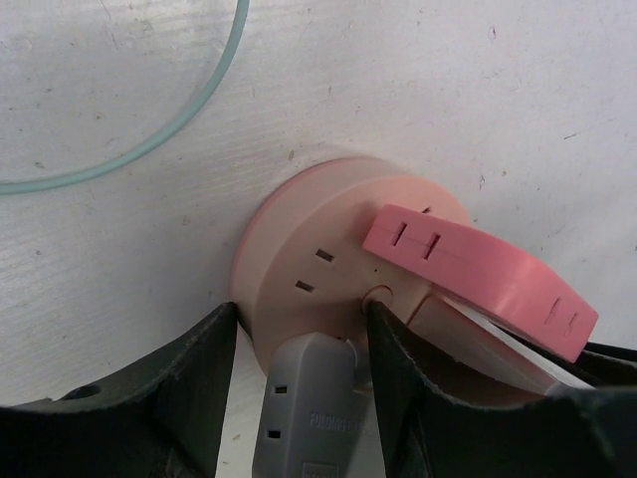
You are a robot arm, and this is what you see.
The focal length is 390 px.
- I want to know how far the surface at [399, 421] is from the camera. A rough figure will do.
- 8 cm
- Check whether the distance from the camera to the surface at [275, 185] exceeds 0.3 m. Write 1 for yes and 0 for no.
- 0
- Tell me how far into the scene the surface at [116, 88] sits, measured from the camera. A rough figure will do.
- 11 cm
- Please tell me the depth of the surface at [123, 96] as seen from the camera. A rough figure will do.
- 11 cm
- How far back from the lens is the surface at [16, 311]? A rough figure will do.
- 12 cm
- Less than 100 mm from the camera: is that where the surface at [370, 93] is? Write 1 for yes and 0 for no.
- 0
